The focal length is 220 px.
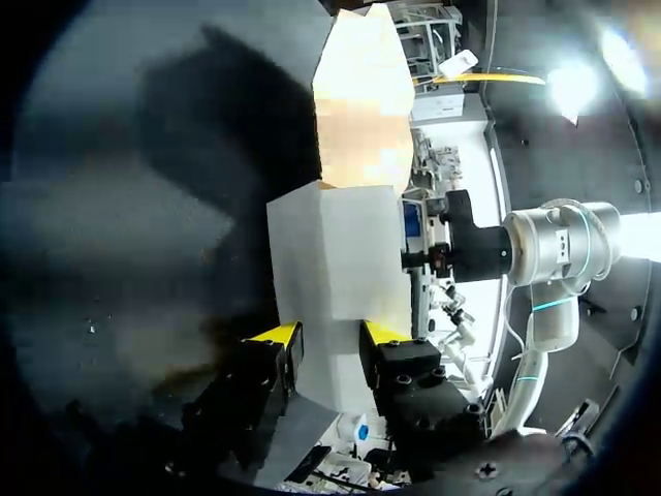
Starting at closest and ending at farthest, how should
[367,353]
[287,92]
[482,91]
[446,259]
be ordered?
[367,353]
[287,92]
[446,259]
[482,91]

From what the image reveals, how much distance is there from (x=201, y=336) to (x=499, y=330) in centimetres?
560.5

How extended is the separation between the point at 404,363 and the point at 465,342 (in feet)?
4.986

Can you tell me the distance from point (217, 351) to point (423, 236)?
453.4 centimetres

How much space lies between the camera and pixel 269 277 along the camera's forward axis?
0.130 meters

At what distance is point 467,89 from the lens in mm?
3246

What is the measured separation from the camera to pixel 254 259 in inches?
4.72

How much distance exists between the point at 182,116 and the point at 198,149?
21 millimetres

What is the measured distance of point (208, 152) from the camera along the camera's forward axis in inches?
3.58

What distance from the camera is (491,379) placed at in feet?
3.064

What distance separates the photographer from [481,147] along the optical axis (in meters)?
3.890

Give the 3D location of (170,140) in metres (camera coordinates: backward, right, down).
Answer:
(-0.071, -0.073, -0.046)

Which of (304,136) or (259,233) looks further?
(304,136)

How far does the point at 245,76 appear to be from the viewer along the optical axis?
10.8 cm

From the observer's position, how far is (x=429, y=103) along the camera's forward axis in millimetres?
3219

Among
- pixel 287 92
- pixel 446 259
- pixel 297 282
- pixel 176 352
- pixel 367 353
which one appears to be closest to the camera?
pixel 176 352

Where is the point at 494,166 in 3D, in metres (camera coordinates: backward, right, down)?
(-3.676, 3.617, -1.691)

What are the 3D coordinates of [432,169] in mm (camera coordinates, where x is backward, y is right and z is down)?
(-4347, 2241, -1628)

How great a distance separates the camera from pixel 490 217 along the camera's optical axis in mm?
3930

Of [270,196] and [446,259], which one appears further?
[446,259]

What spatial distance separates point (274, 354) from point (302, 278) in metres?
0.049

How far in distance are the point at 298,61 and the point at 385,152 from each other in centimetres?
13.6

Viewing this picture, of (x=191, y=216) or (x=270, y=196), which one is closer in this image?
(x=191, y=216)
